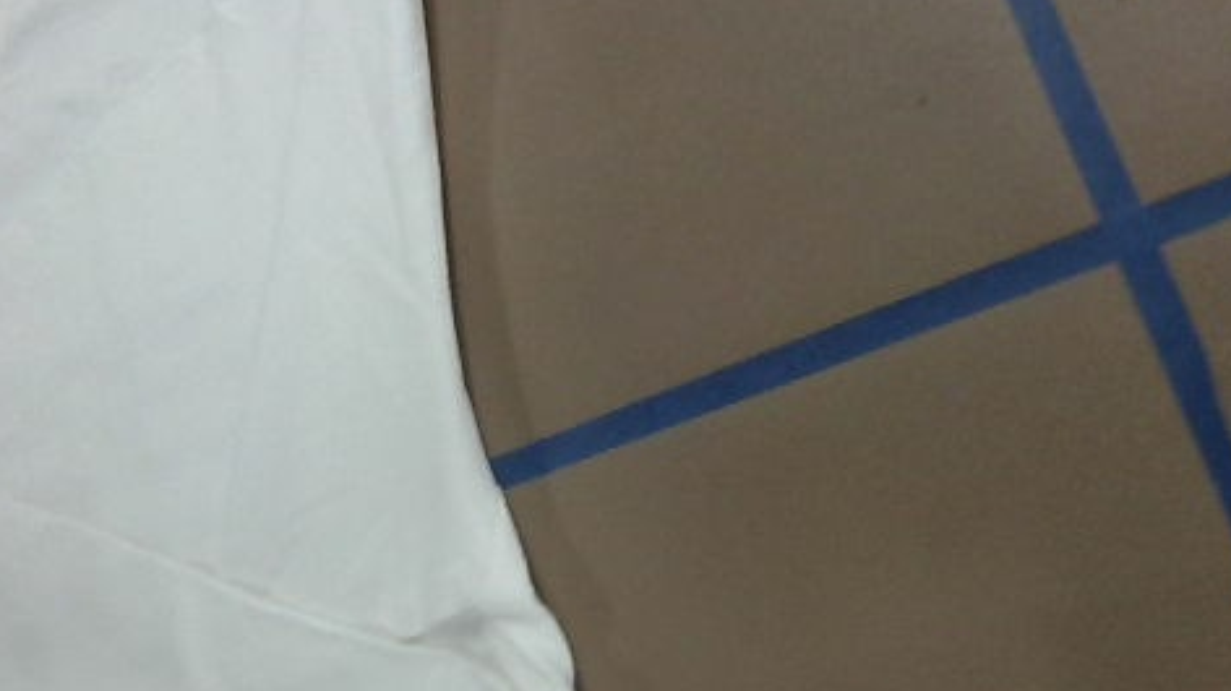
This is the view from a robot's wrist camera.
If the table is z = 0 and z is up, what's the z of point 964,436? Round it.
Relative to the table, the height of point 964,436 is 0 in.
